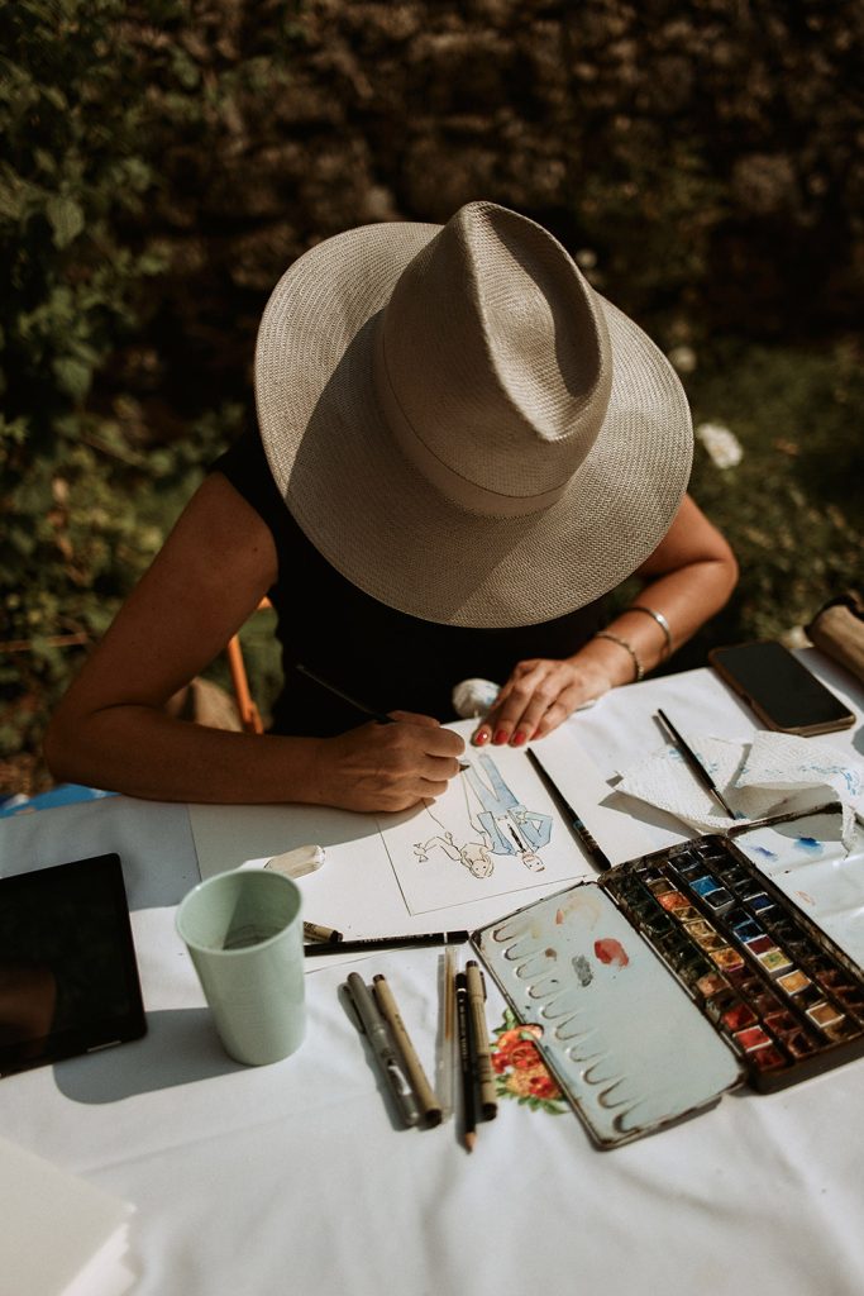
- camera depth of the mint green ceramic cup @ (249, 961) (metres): 0.66
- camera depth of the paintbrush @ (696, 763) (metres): 0.94
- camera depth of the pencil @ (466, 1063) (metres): 0.72
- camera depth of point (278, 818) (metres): 0.89
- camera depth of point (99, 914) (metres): 0.81
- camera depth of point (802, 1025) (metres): 0.72
